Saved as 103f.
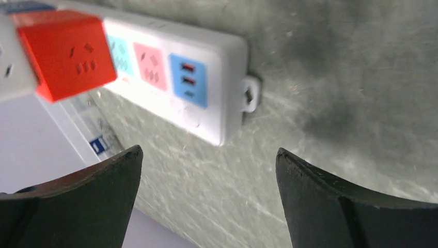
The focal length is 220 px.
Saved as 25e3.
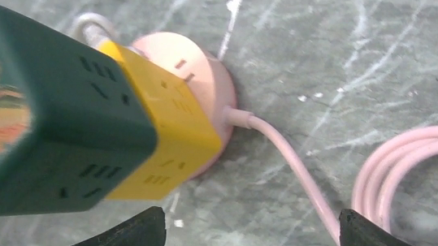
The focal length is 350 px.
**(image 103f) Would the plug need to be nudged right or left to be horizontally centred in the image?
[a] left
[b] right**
b

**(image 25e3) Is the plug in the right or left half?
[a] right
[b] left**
b

